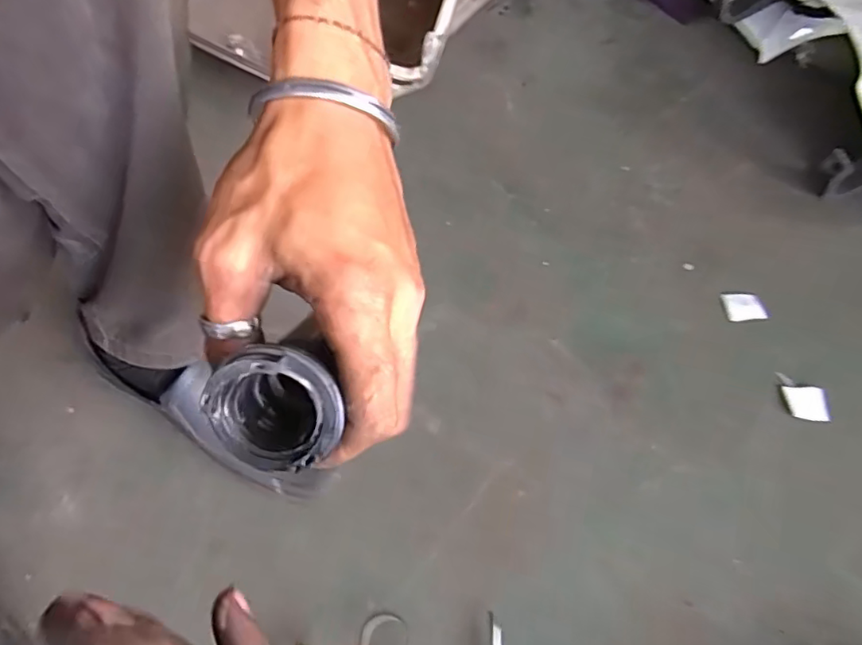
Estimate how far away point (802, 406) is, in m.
0.503
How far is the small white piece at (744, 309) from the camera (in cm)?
55.2
